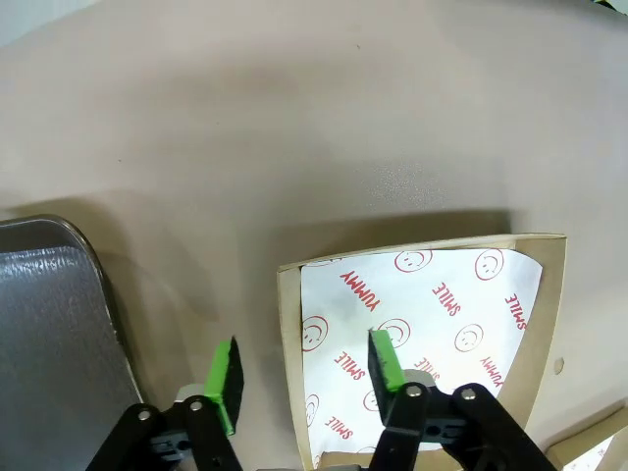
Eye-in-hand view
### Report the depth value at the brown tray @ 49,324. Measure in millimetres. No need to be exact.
164 mm

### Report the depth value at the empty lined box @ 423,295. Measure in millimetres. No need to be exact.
172 mm

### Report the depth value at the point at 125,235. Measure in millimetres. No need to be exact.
157 mm

